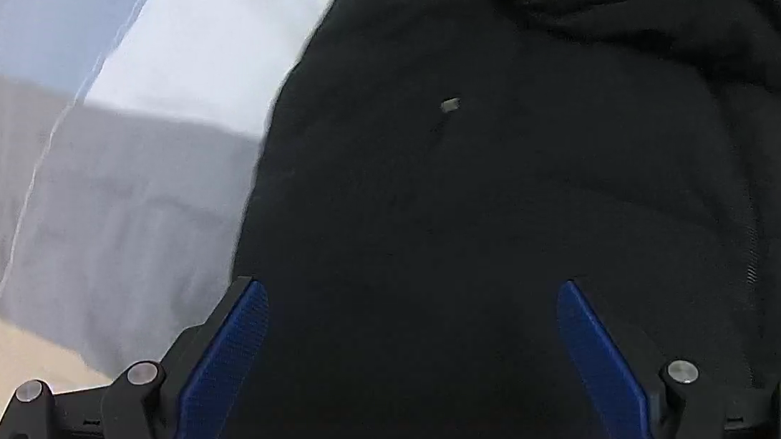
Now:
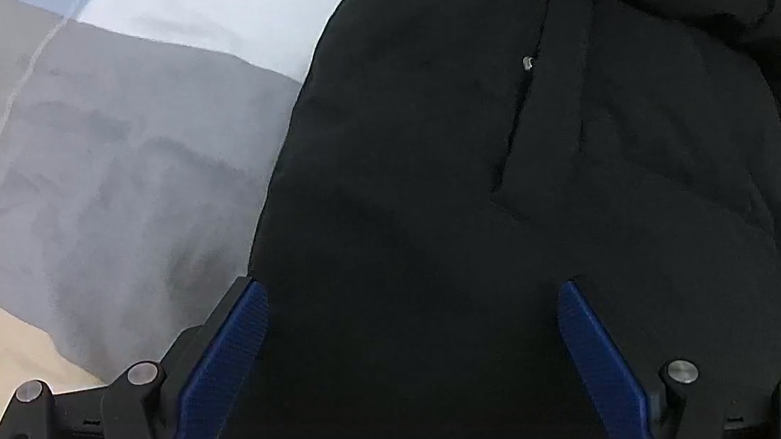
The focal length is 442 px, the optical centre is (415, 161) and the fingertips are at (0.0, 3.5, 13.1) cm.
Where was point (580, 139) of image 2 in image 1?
[502, 165]
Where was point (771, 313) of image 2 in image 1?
[712, 302]
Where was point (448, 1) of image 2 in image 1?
[372, 64]
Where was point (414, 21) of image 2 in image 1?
[341, 85]
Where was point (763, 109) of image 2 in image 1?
[699, 112]
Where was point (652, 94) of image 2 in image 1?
[571, 116]
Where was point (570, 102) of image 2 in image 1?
[488, 134]
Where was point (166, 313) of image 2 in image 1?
[171, 329]
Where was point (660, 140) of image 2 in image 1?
[577, 156]
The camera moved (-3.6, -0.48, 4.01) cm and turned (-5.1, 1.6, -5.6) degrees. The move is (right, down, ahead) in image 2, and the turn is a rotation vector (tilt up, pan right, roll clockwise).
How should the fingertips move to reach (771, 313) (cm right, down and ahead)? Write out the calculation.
Match in image 1: (712, 302)
Lens distortion: too large to triangulate
Depth by eye ≈ 16.1 cm
Right of the camera ≈ 18.3 cm
Down from the camera ≈ 7.8 cm
From the fingertips = (right, down, depth) − fingertips = (18.3, 7.8, 16.1) − (0.0, 3.5, 13.1) = (18.3, 4.3, 3.0) cm
Between the fingers? no
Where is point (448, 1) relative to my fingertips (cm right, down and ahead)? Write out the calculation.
Match in image 1: (372, 64)
Lens distortion: small
Corrected for the turn = (372, 64) rotated by (5.1, -1.6, 5.6) degrees = (370, 17)
Shift in x = 370 − 448 = -78 px
Pixels from centre = 370 − 415 = -45 px
Depth = (focal length × move right − pixels from centre × move ahead) ÷ shift = (442 × (-3.6) − (-45) × 4.01) ÷ (-78) = (-1591.2 − (-180.45)) ÷ (-78) = -1410.75 ÷ (-78) = 18.1 cm
Right of the camera ≈ 1.4 cm
Down from the camera ≈ -6.9 cm
From the fingertips = (right, down, depth) − fingertips = (1.4, -6.9, 18.1) − (0.0, 3.5, 13.1) = (1.4, -10.4, 5.0) cm
Between the fingers? no
